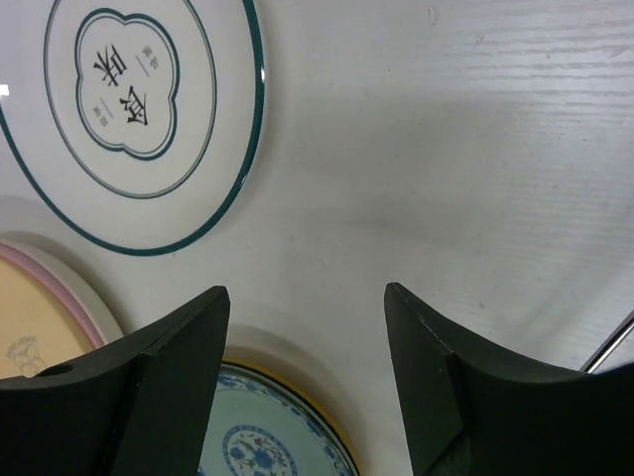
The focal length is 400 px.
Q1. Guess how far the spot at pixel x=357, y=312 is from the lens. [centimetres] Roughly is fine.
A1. ~20 cm.

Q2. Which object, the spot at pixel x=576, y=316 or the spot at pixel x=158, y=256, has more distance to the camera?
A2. The spot at pixel x=158, y=256.

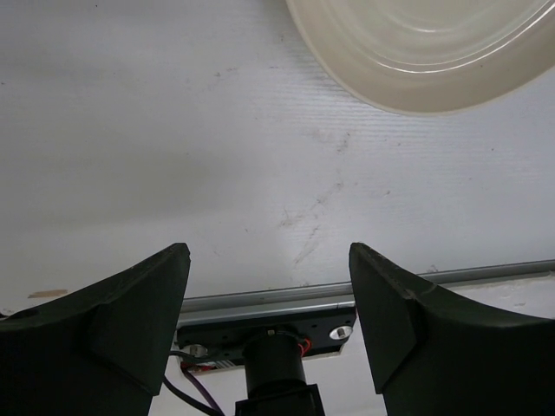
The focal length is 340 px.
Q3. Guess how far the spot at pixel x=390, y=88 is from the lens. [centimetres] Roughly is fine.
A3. ~20 cm.

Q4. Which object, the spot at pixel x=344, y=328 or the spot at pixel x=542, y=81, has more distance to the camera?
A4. The spot at pixel x=344, y=328.

